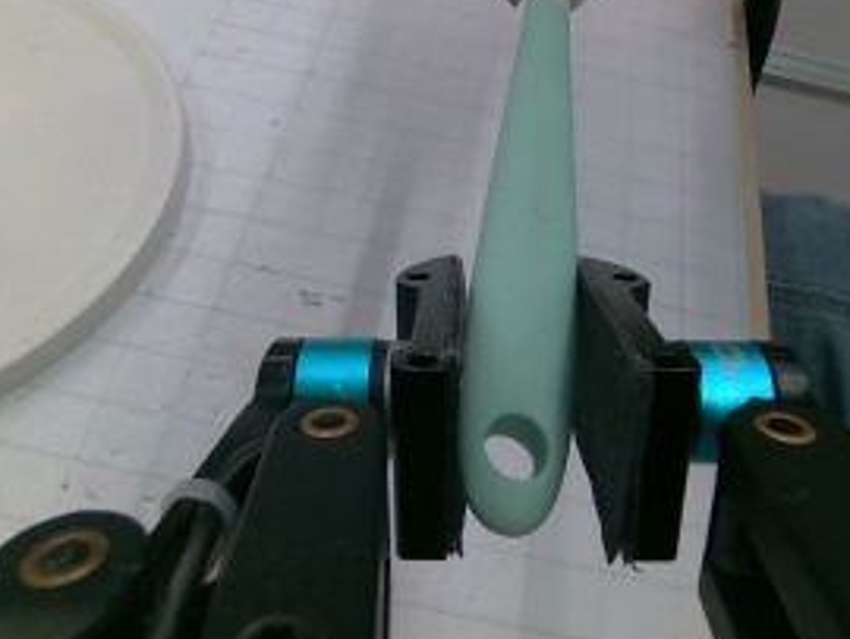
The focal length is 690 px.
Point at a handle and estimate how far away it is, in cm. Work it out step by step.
Position in the image: (521, 218)
Endpoints: (479, 230), (577, 234)
Size in pixels = sqrt((577 - 479)**2 + (234 - 230)**2) = 98 px
Actual size ~ 1.5 cm
Distance = focal length * actual size / size in pixels = 690 * 1.5 / 98 = 10.6 cm
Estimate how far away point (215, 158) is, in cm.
27.0
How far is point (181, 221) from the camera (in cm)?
25.4
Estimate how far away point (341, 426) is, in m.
0.072
